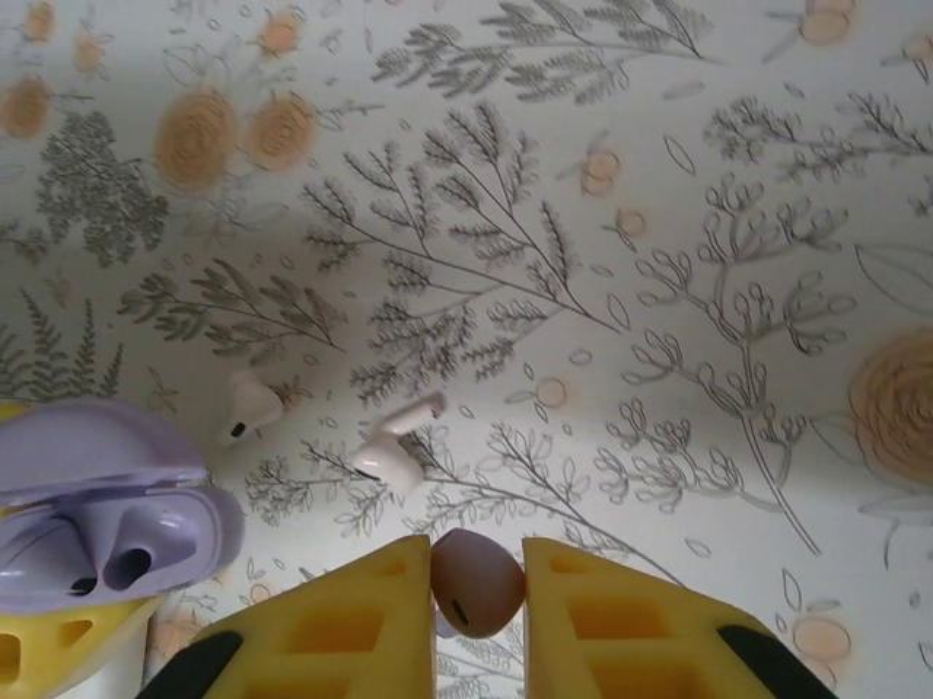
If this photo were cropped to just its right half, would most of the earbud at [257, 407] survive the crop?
no
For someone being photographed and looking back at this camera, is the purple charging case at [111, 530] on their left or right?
right
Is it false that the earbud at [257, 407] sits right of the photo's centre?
yes
